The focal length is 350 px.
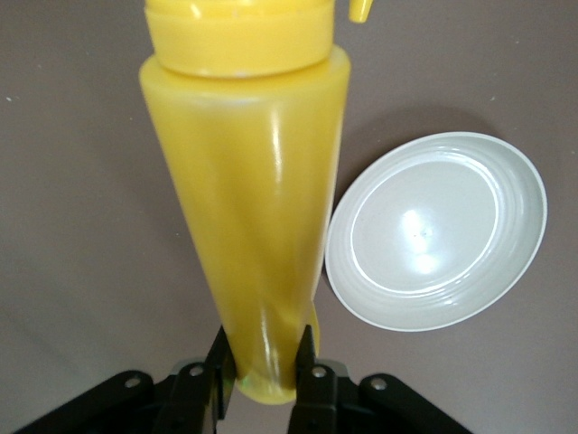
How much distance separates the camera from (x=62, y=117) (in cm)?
26.4

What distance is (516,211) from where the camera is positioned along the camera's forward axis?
31.2 cm

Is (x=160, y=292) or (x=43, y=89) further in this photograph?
(x=160, y=292)

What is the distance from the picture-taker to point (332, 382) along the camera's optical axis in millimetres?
112

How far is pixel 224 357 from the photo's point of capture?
132 millimetres

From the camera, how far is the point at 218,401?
4.85 inches

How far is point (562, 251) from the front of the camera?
35.5cm

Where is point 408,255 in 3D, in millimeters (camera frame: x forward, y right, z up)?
(335, 112, -35)

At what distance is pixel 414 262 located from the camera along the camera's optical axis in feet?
1.111

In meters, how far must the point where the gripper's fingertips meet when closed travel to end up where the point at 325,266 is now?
0.178

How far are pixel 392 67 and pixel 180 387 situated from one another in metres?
0.257

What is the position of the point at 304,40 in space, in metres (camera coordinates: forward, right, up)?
(0.067, 0.003, 0.034)

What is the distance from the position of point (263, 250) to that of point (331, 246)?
0.743ft

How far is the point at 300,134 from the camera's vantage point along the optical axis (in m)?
0.072

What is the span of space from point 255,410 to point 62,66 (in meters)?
0.403

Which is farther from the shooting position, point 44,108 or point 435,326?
point 435,326

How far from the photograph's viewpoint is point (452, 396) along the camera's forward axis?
43.8 cm

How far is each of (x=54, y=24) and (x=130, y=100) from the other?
6.5cm

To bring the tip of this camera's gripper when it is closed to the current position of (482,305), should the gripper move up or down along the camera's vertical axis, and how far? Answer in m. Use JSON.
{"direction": "down", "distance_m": 0.026}

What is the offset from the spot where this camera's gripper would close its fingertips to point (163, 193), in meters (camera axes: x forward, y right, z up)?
(0.132, -0.098, 0.081)

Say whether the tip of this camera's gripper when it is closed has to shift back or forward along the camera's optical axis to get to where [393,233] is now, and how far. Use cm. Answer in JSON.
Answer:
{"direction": "forward", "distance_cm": 15.8}

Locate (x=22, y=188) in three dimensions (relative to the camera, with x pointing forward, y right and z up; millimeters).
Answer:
(284, -221, 25)

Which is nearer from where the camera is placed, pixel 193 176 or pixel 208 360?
pixel 193 176

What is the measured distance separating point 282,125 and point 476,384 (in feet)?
1.594

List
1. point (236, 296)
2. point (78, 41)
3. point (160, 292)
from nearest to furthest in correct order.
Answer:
point (236, 296) < point (78, 41) < point (160, 292)

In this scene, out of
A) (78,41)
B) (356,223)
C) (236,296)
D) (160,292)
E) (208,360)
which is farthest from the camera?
(160,292)
